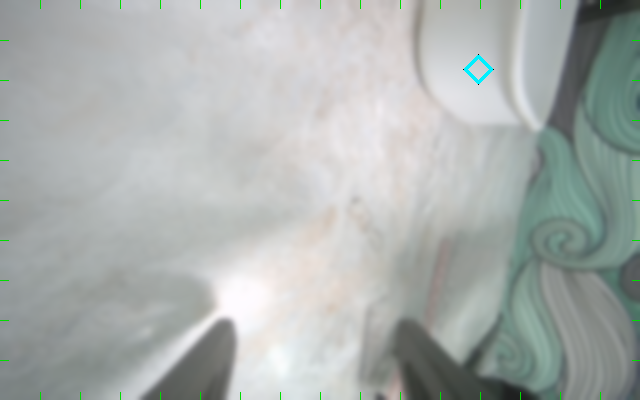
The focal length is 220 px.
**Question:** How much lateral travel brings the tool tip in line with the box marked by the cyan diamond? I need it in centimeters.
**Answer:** 10.5 cm to the right.

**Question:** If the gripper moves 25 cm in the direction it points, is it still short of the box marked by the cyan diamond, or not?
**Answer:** Nope.

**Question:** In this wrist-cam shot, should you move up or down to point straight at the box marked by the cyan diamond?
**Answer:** Up.

